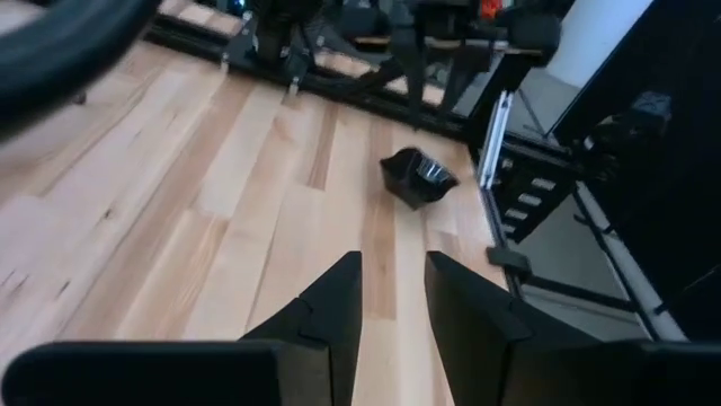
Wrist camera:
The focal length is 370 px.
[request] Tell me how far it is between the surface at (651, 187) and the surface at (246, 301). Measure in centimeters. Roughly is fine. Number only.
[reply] 245
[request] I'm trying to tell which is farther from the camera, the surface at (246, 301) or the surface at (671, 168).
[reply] surface at (671, 168)
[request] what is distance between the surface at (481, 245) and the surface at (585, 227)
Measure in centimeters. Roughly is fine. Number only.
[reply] 216
